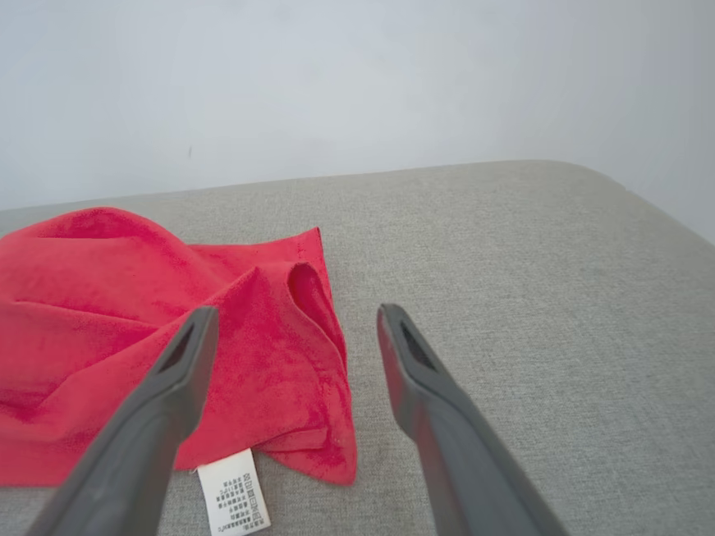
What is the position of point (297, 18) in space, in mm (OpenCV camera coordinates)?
(-74, -304, 510)

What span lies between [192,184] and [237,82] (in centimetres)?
16.2

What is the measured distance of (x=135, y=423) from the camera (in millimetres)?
66

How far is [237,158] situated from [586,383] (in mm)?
526

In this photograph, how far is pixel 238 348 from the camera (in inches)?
6.90

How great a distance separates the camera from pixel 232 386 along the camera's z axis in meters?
0.174

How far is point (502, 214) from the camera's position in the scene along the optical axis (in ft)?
1.168

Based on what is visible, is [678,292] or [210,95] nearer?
[678,292]

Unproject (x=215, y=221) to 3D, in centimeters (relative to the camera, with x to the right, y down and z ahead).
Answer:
(-12.6, -4.2, 34.9)

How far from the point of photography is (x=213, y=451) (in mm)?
164

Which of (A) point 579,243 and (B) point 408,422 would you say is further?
(A) point 579,243

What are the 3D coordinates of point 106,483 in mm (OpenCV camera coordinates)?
(-39, 33, 55)

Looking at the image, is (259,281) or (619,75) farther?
(619,75)

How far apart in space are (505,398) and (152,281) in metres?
0.196

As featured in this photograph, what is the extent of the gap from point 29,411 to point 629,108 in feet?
2.485

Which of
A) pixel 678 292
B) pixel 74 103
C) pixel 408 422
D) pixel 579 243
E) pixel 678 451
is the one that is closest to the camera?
pixel 408 422

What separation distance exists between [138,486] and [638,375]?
9.44 inches

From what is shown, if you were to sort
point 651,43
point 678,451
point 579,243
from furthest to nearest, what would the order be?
point 651,43, point 579,243, point 678,451

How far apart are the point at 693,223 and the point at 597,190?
480 millimetres

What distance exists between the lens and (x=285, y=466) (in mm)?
173

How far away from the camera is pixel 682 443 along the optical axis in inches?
7.36

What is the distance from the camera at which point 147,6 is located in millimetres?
480

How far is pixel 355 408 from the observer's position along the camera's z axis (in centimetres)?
19.6
